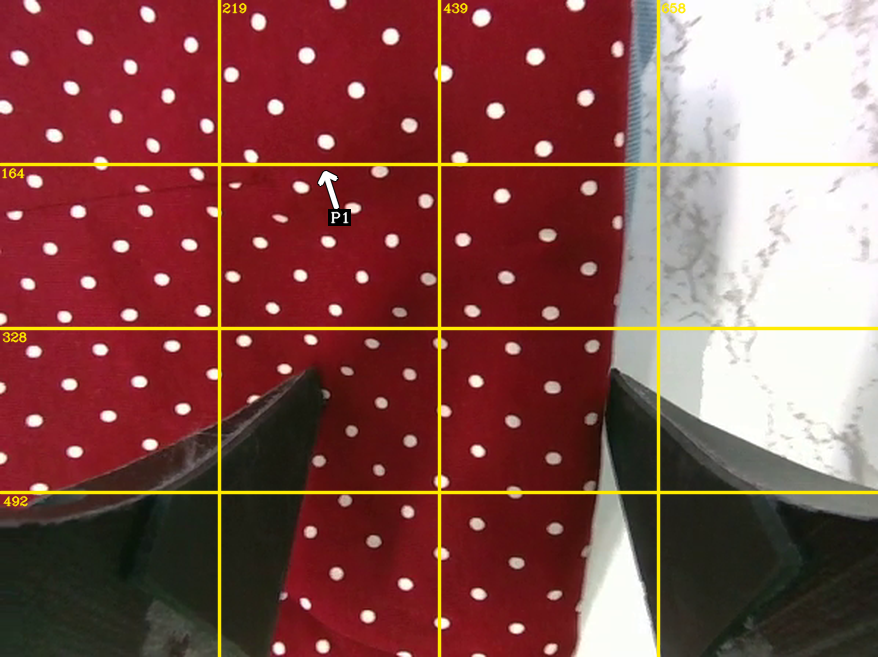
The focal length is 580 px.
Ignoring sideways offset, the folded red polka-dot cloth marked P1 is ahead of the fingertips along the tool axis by 0.035 m.
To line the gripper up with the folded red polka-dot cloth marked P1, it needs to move 0.032 m to the left.
